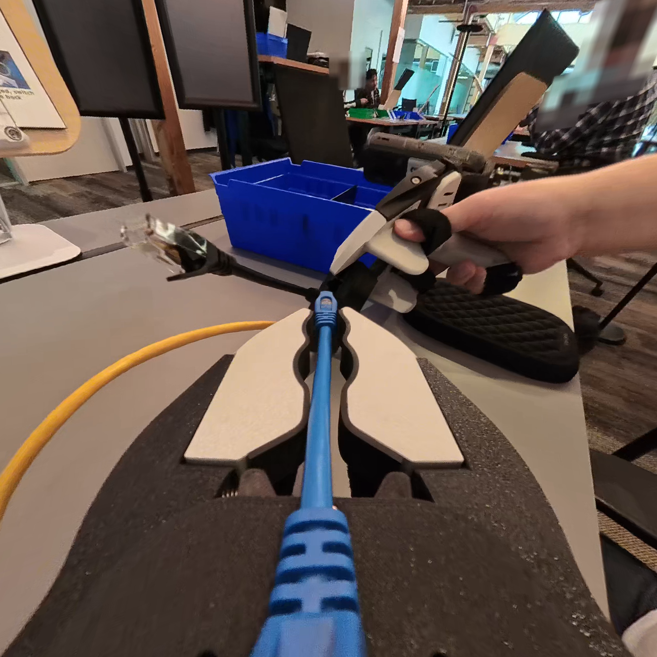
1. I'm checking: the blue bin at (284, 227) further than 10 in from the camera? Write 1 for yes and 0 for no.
1
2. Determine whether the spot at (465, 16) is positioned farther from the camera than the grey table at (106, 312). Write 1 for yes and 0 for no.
1
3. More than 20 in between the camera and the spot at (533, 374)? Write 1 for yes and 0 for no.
0
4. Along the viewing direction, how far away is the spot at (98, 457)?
7.1 in
